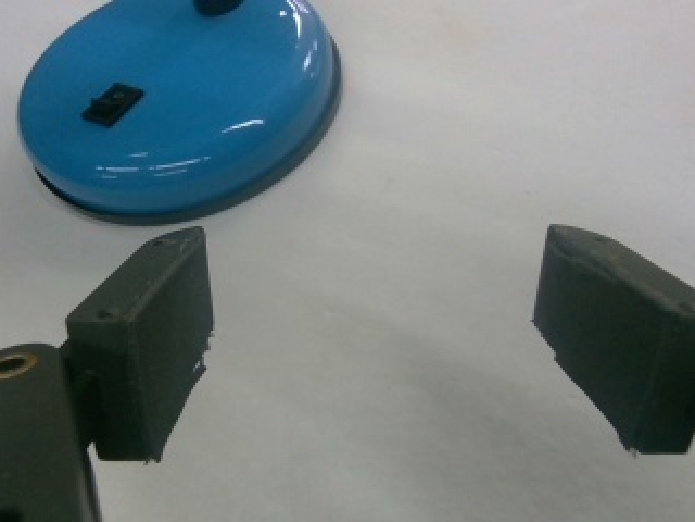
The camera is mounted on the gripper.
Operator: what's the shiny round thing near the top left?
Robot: a blue base with a black switch, maybe from a lamp
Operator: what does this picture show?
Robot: two dark gripper fingers are spread apart above a plain white surface, with a rounded blue object with a black switch at the upper left.
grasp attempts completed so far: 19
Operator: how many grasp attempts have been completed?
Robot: 19 attempts
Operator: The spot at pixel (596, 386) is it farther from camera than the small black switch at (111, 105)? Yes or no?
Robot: No
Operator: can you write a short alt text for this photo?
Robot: an open gripper over a white surface with a glossy blue round base nearby.
